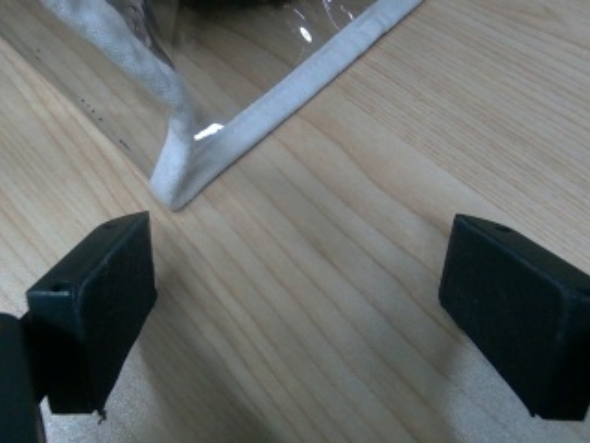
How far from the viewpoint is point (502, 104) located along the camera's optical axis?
0.467ft

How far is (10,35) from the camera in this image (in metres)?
0.140

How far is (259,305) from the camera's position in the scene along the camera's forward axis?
10.3 centimetres

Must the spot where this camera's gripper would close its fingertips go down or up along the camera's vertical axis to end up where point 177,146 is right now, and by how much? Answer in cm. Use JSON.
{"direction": "up", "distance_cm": 2.9}

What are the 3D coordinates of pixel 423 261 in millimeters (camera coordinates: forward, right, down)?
(113, 35, 11)

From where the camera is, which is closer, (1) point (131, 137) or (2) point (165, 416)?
(2) point (165, 416)

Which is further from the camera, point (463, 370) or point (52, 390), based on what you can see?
point (463, 370)

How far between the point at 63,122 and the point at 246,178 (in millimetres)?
64

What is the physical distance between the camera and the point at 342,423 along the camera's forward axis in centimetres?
9.3

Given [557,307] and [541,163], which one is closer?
[557,307]

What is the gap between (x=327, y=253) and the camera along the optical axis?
0.112m

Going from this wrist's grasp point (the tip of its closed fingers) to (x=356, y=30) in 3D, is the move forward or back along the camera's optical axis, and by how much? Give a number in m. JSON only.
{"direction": "forward", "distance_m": 0.041}

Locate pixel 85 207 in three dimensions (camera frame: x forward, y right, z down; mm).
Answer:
(111, -61, -4)

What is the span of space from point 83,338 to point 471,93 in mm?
141

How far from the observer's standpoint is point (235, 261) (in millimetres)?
108

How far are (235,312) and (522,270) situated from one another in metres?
0.064

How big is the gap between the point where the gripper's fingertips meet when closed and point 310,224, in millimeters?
9

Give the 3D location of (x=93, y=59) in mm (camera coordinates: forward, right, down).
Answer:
(138, -73, -58)

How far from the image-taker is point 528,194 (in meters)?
0.126

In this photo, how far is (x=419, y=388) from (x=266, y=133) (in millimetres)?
84

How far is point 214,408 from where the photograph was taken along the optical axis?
0.091 meters

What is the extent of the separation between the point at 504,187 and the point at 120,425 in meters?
0.124

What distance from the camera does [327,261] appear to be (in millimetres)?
111

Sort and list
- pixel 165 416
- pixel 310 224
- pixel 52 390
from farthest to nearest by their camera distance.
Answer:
pixel 310 224
pixel 165 416
pixel 52 390

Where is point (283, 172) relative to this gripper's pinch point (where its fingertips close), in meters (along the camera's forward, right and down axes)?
(0.010, -0.002, -0.021)

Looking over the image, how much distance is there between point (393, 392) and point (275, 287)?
1.48 inches

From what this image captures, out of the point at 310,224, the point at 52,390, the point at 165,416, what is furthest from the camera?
the point at 310,224
